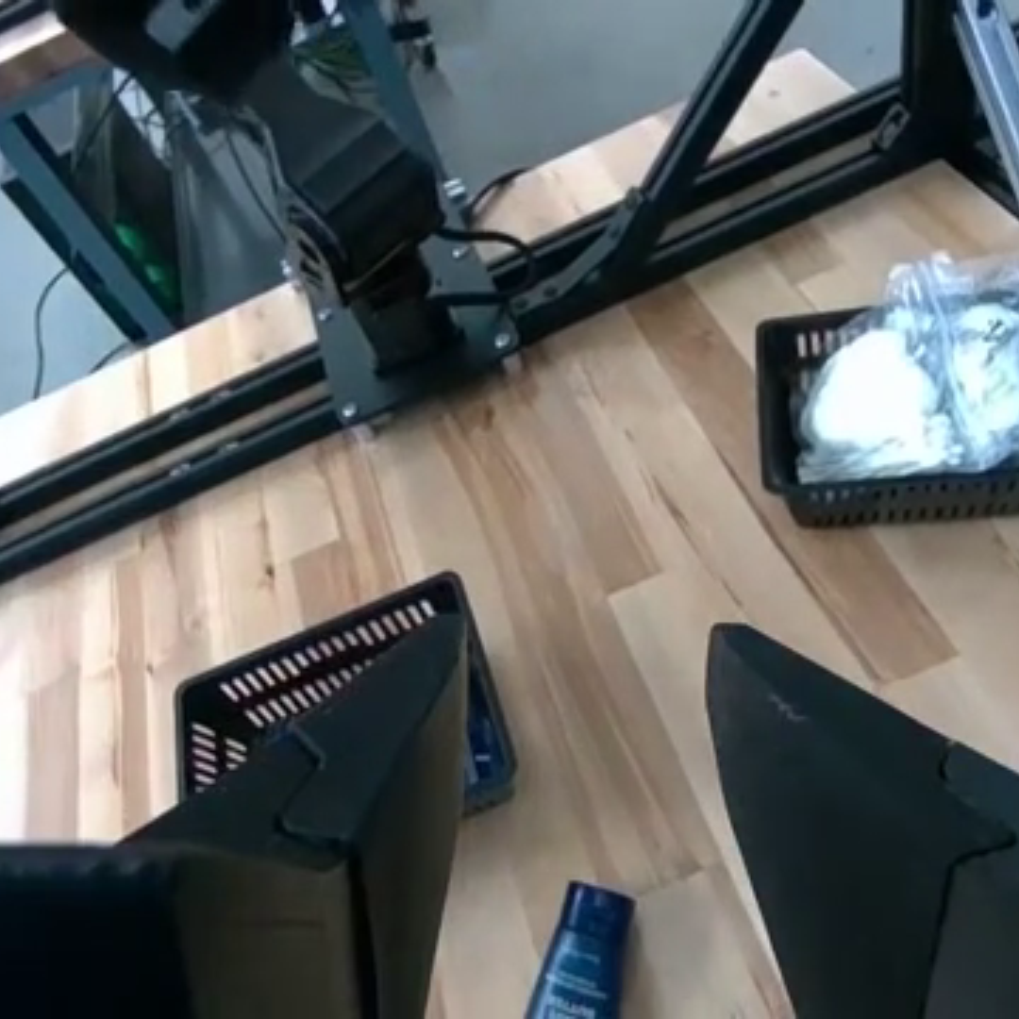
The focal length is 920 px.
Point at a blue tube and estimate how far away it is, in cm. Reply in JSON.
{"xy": [584, 958], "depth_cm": 35.6}
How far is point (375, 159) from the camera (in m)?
0.489
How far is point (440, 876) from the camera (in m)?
0.090
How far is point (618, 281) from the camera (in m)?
0.596
